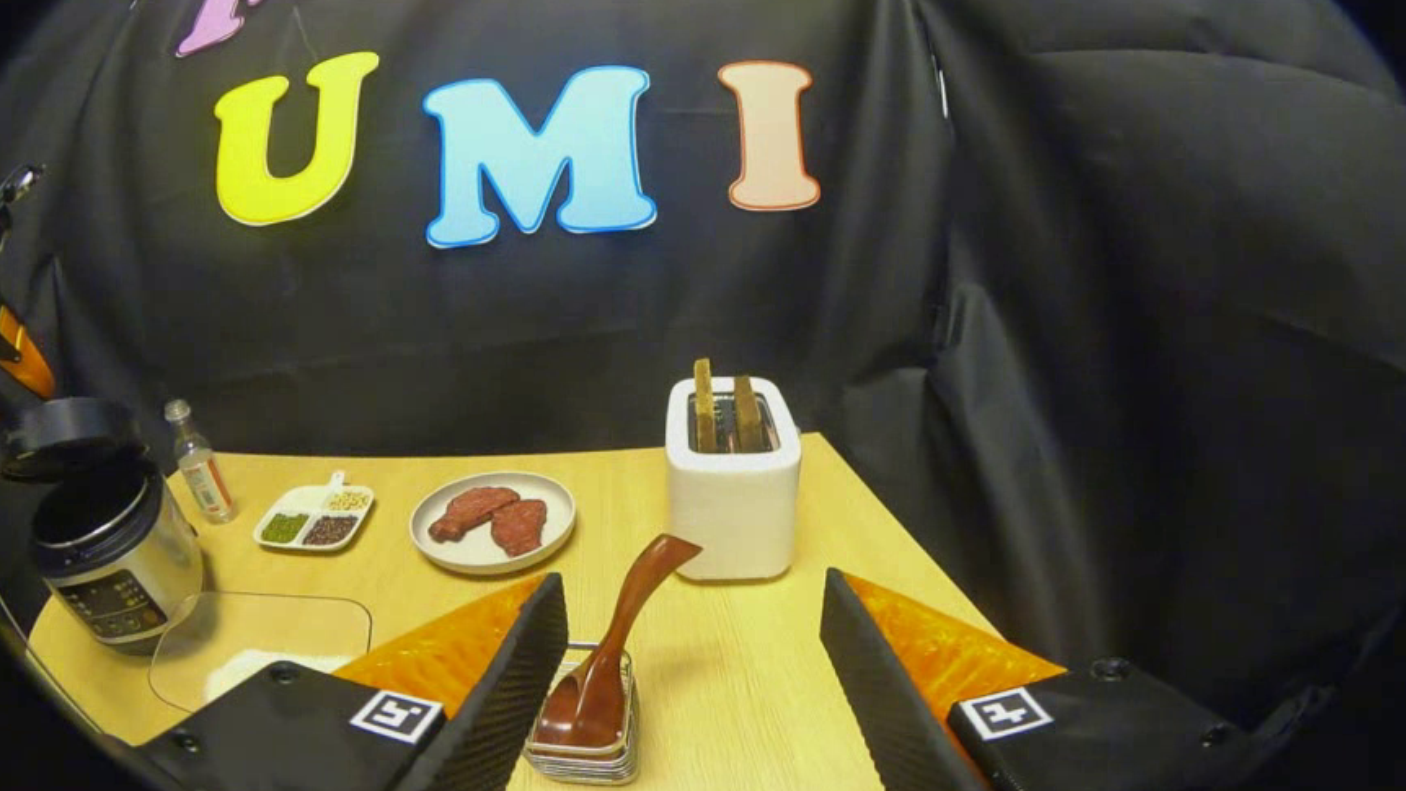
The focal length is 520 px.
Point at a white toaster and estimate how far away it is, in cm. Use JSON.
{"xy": [733, 494], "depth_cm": 42.2}
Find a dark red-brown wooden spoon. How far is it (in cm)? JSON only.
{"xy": [641, 594], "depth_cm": 27.3}
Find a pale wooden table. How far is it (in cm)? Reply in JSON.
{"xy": [757, 747], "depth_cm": 26.0}
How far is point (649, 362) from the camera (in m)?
0.828
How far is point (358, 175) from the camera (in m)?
0.634
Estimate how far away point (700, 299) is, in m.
0.826
